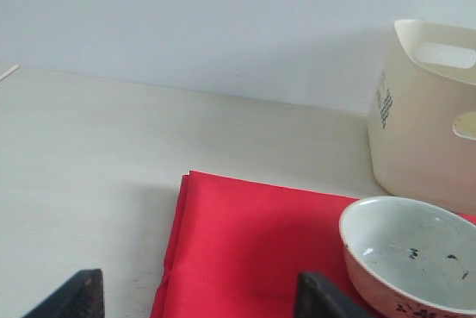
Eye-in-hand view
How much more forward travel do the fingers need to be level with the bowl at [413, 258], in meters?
0.23 m

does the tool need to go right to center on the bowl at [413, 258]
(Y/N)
Y

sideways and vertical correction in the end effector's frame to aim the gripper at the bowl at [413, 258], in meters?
right 0.19 m and down 0.12 m

